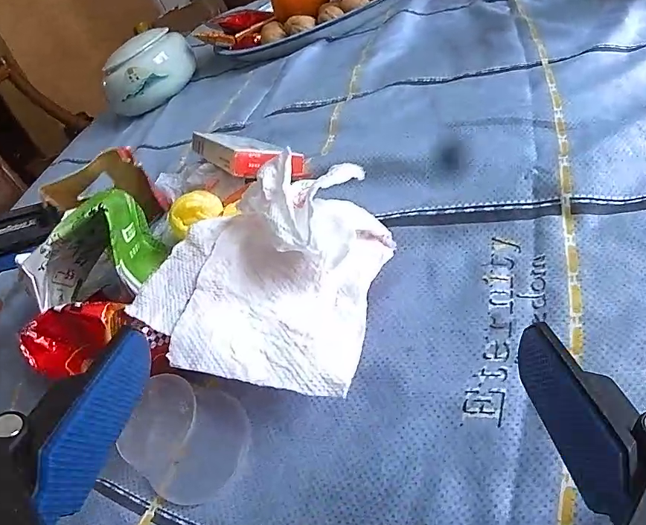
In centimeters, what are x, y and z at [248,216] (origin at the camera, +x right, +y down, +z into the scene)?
(-3.0, -1.9, 18.5)

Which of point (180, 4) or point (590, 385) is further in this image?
point (180, 4)

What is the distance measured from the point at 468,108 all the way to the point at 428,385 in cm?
18.8

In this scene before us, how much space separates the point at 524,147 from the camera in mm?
223

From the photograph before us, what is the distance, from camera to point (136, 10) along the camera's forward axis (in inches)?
86.87

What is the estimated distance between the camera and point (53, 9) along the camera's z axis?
1.722 metres

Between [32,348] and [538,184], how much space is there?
26.1 centimetres

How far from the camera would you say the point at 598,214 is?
17.8cm

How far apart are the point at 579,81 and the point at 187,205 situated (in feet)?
0.826

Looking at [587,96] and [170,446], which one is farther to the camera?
[587,96]

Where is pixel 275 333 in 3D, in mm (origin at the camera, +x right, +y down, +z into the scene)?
(-16, 25, 158)

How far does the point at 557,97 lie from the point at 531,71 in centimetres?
4.4

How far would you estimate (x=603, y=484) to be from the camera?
2.60 inches

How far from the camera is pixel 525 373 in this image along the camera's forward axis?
0.348 ft

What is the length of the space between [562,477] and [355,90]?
31.5 cm

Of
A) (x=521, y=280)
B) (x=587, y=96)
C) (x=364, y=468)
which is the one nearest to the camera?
(x=364, y=468)

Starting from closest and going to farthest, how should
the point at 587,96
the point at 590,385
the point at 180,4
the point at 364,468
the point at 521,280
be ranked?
the point at 590,385
the point at 364,468
the point at 521,280
the point at 587,96
the point at 180,4

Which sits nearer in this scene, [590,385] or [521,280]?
[590,385]

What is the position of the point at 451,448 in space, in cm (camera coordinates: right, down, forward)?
(4.3, 6.5, 14.4)

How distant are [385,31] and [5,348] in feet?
1.501

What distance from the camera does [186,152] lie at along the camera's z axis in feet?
1.334

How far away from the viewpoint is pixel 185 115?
0.484 metres

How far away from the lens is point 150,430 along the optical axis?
0.654 feet
